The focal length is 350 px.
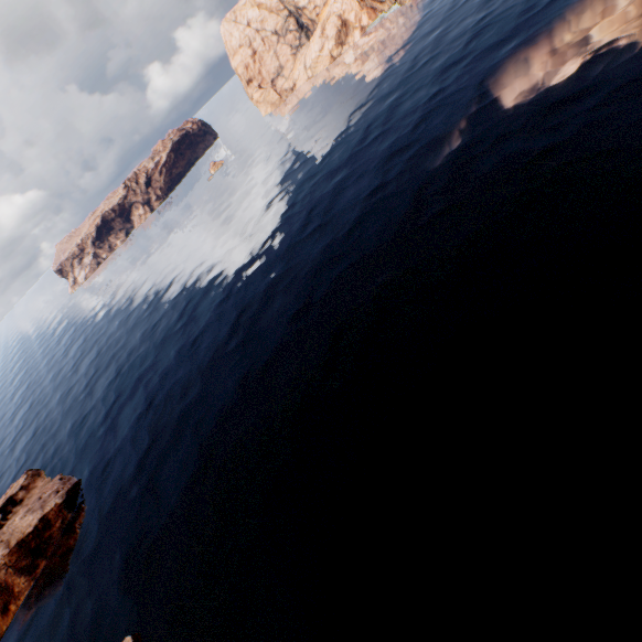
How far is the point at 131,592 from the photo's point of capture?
31.2 metres

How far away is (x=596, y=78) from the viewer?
111 ft

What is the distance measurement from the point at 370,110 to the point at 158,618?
7682 cm

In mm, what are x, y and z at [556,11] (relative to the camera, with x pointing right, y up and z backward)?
(30442, 40008, -45957)

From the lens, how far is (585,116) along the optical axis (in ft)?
105

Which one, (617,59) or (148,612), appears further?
(617,59)

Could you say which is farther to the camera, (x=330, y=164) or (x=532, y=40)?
(x=330, y=164)

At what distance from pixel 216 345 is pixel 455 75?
5295cm

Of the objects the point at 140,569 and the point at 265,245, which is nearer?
the point at 140,569

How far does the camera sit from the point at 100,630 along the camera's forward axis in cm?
3088

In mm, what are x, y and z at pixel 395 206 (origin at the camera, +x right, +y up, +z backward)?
(8827, 13549, -41974)

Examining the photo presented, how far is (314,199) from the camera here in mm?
57727

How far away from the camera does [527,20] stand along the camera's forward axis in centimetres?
4931

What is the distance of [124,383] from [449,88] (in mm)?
69534

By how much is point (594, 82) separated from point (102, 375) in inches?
3373

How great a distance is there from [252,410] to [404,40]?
286 ft

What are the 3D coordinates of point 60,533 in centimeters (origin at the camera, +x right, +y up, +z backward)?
(-3294, -2679, -4447)

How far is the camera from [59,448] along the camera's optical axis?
6182 cm

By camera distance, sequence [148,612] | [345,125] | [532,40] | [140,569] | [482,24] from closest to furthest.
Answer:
[148,612] → [140,569] → [532,40] → [482,24] → [345,125]

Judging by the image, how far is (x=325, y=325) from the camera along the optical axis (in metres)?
36.7

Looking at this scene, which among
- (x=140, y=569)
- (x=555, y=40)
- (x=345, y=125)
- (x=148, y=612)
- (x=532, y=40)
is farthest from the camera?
(x=345, y=125)

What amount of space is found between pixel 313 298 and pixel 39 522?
146ft

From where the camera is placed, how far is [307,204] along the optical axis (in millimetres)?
58291
